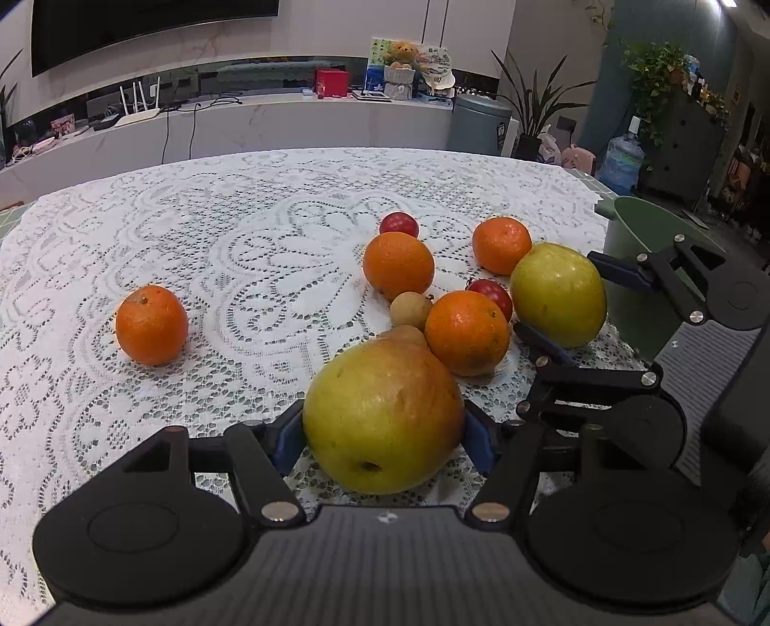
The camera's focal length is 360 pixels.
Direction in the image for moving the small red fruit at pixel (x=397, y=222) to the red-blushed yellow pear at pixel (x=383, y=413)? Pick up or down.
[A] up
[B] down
[B] down
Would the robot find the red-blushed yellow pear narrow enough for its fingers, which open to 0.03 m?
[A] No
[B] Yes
[A] No
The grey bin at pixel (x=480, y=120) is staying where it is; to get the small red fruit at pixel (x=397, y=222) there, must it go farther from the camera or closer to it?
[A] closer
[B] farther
[B] farther
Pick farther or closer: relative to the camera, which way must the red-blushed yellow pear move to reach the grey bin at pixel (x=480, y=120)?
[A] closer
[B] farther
[B] farther
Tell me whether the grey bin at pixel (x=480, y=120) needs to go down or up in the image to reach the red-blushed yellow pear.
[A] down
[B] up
[A] down
